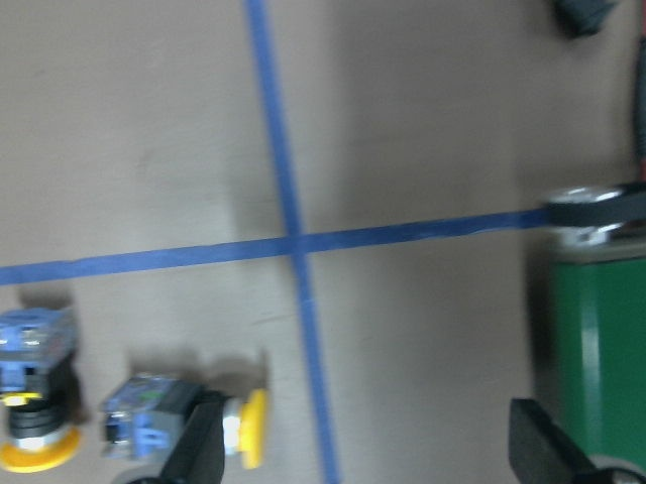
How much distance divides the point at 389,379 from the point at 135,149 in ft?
0.606

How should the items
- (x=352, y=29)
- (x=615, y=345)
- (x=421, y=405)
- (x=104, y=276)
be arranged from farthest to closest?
1. (x=421, y=405)
2. (x=104, y=276)
3. (x=352, y=29)
4. (x=615, y=345)

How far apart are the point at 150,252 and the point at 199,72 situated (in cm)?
9.6

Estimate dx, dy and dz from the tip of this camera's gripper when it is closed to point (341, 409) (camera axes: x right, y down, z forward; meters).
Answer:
(-0.003, 0.039, 0.110)

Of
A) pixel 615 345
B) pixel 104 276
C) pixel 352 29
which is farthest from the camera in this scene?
pixel 104 276

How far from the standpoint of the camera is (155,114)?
9.21 inches

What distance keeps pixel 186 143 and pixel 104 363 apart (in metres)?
0.130

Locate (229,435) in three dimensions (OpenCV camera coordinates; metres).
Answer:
(-0.047, 0.093, 0.228)

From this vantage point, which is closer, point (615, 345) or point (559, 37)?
point (615, 345)

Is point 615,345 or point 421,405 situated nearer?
point 615,345

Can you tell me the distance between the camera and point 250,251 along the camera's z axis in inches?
9.83

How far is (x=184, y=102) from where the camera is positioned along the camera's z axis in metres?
0.233

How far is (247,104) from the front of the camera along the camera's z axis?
23.4cm

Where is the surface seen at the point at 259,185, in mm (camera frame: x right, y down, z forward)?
(-34, -31, 243)

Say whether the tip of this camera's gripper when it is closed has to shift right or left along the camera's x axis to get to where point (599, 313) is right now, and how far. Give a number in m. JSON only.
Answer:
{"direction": "right", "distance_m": 0.096}

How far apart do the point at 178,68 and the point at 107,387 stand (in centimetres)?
17.8

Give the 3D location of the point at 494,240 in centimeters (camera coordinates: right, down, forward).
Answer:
(9.1, -0.2, 25.2)

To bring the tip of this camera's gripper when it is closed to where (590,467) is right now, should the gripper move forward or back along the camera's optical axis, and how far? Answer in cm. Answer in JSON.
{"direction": "back", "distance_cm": 5.0}

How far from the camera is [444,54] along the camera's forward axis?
233mm

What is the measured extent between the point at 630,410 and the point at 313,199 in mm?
171

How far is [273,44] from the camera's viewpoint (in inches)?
9.02

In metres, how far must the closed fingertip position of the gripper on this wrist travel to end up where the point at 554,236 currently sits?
0.105

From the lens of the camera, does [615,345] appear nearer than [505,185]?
Yes

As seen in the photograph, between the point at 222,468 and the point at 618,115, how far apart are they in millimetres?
247

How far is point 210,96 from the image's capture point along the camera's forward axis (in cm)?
23.3

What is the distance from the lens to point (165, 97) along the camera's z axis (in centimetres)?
23.2

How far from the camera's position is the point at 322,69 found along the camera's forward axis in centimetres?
23.2
